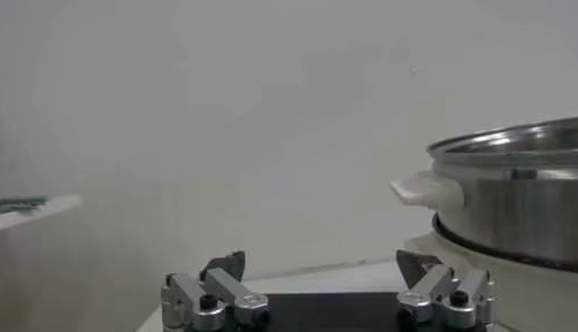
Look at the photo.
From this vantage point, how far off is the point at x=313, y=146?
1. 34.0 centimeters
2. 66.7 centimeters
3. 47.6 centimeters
2
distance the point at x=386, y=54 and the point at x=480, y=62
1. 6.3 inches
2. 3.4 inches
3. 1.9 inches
1
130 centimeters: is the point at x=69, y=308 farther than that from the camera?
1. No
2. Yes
1
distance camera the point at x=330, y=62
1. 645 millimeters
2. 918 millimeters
1
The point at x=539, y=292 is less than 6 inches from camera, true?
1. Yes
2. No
2
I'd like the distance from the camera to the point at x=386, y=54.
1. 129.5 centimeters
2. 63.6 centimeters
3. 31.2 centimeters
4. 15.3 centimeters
2
